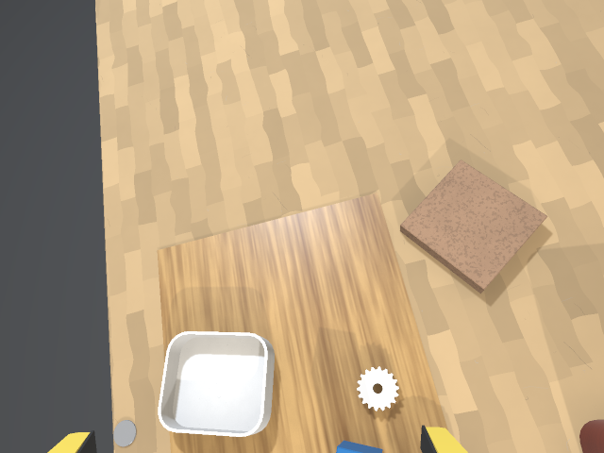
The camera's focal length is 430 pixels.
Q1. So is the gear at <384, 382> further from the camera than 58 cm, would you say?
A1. no

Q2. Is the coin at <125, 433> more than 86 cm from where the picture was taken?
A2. no

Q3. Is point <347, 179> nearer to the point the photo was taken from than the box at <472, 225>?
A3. no

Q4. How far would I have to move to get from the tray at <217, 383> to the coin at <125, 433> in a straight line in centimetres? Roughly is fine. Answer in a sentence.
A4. A straight line from the tray at <217, 383> to the coin at <125, 433> would be 11 cm long.

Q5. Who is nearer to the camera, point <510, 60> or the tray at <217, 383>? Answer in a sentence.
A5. Comparing point <510, 60> and the tray at <217, 383>, the smaller distance from the camera belongs to the tray at <217, 383>.

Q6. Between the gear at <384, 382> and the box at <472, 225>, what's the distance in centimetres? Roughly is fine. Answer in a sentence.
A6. distance from the gear at <384, 382> to the box at <472, 225> is roughly 18 cm

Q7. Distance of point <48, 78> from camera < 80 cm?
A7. no

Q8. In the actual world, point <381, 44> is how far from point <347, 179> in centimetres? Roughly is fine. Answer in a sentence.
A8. The vector from point <381, 44> to point <347, 179> has a length of 20 cm.

